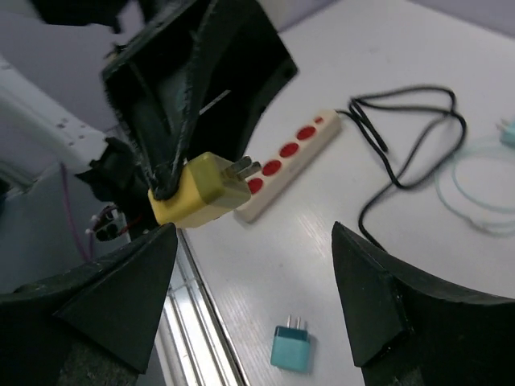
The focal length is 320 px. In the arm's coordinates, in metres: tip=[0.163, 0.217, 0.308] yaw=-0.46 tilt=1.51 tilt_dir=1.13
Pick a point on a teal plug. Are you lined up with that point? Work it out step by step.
Teal plug: at (292, 346)
Spot straight below the gripper: (333, 347)
Gap right in the image ~ -0.044 m
Gap up in the image ~ -0.002 m
Image right, in the arm's axes = (cos(yaw), sin(yaw)) = (cos(-0.46), sin(-0.46)) = (0.896, -0.444)
Image up, in the arm's axes = (-sin(yaw), cos(yaw)) = (0.444, 0.896)
Move = gap right * image right + gap up * image up = -0.044 * (0.896, -0.444) + (-0.002) * (0.444, 0.896) = (-0.040, 0.018) m
New position = tip + move = (0.163, 0.217) + (-0.040, 0.018) = (0.123, 0.235) m
Length of the move = sqrt((-0.040)**2 + 0.018**2) = 0.044 m
Lined up (within 0.02 m)? 0.044 >= 0.02, so no
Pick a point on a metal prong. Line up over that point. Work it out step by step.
Metal prong: at (254, 168)
Spot straight below the gripper: (333, 347)
Gap right in the image ~ -0.003 m
Gap up in the image ~ 0.047 m
Image right, in the arm's axes = (cos(yaw), sin(yaw)) = (cos(-0.46), sin(-0.46)) = (0.896, -0.444)
Image up, in the arm's axes = (-sin(yaw), cos(yaw)) = (0.444, 0.896)
Move = gap right * image right + gap up * image up = -0.003 * (0.896, -0.444) + 0.047 * (0.444, 0.896) = (0.018, 0.043) m
New position = tip + move = (0.163, 0.217) + (0.018, 0.043) = (0.181, 0.260) m
Length of the move = sqrt(0.018**2 + 0.043**2) = 0.047 m
Lined up already (within 0.02 m)? 0.047 >= 0.02, so no
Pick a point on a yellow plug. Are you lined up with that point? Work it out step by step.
Yellow plug: at (213, 188)
Spot straight below the gripper: (333, 347)
Gap right in the image ~ -0.018 m
Gap up in the image ~ 0.022 m
Image right, in the arm's axes = (cos(yaw), sin(yaw)) = (cos(-0.46), sin(-0.46)) = (0.896, -0.444)
Image up, in the arm's axes = (-sin(yaw), cos(yaw)) = (0.444, 0.896)
Move = gap right * image right + gap up * image up = -0.018 * (0.896, -0.444) + 0.022 * (0.444, 0.896) = (-0.006, 0.028) m
New position = tip + move = (0.163, 0.217) + (-0.006, 0.028) = (0.157, 0.245) m
Length of the move = sqrt((-0.006)**2 + 0.028**2) = 0.029 m
Lined up (within 0.02 m)? 0.029 >= 0.02, so no
